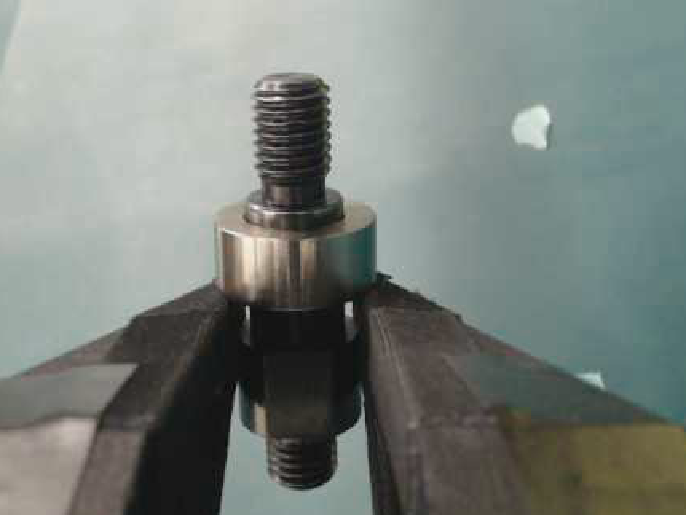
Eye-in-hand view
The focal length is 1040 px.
**Question:** Which is closer to the camera if you compare point (x=615, y=359) and the silvery washer seen at (x=295, y=251)?
**Answer:** the silvery washer seen at (x=295, y=251)

**Question:** Tell me how far into the scene point (x=91, y=212) sits, measured from the camera. Answer in centimeters.
**Answer:** 29.6 cm

**Question:** Estimate how far from the lens the shaft seen at (x=292, y=142) is. Answer in centimeters.
**Answer:** 12.4 cm

**Question:** Which is nearer in depth, point (x=139, y=236) or point (x=364, y=463)?
**Answer:** point (x=364, y=463)

**Question:** How much distance lies between point (x=615, y=359) and the shaft seen at (x=292, y=142), point to point, in centimeters?
**Answer:** 14.3 cm

**Question:** Compute the norm of the vector from the silvery washer seen at (x=295, y=251) to point (x=24, y=345). Answer in centimeters.
**Answer:** 16.8 cm

**Question:** How distant is point (x=364, y=463) from point (x=91, y=212), in centimeters?
**Answer:** 11.5 cm

